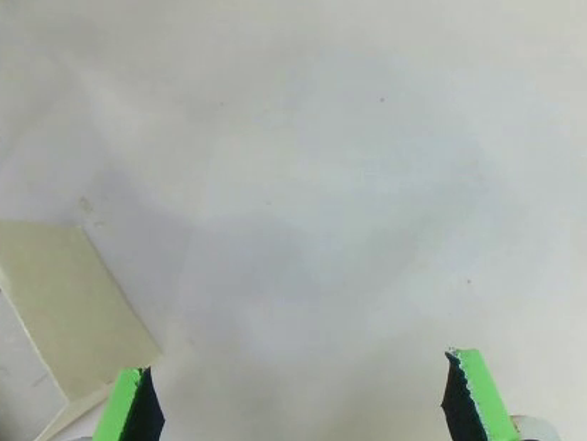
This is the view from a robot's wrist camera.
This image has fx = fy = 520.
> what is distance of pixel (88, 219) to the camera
26.0 centimeters.
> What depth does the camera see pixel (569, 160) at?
22.9 centimeters.
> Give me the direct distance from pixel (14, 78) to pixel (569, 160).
31.5 centimeters.
